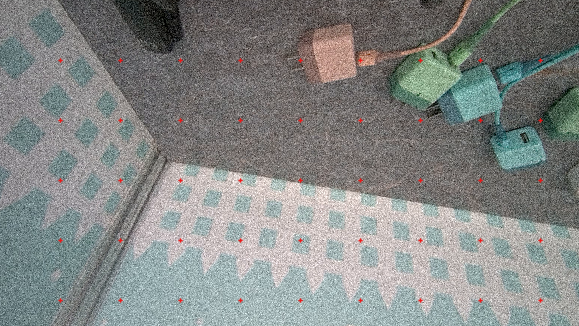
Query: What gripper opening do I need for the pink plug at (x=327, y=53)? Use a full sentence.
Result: A grasp on the pink plug at (x=327, y=53) requires a jaw opening of about 48 millimeters.
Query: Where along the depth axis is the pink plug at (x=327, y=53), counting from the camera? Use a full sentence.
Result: The distance between the camera and the pink plug at (x=327, y=53) comes out to 212 millimeters.
